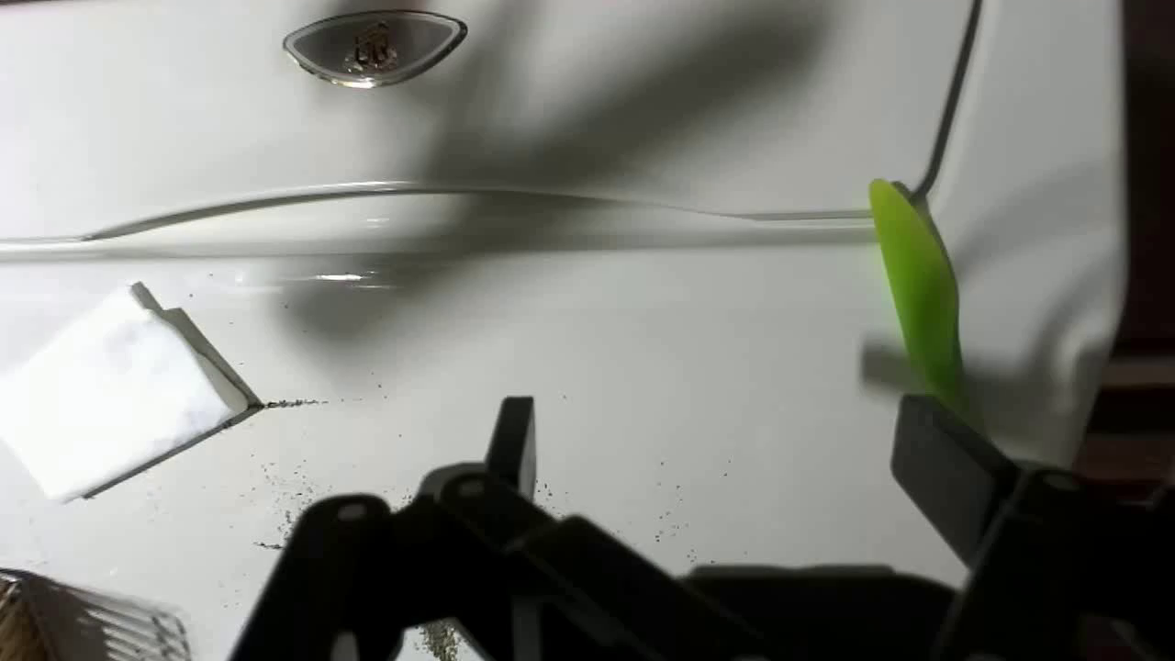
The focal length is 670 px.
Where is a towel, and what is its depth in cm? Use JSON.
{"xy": [110, 403], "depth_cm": 38.7}
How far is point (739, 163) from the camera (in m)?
0.287
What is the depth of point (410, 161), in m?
0.312
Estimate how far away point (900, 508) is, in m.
0.347
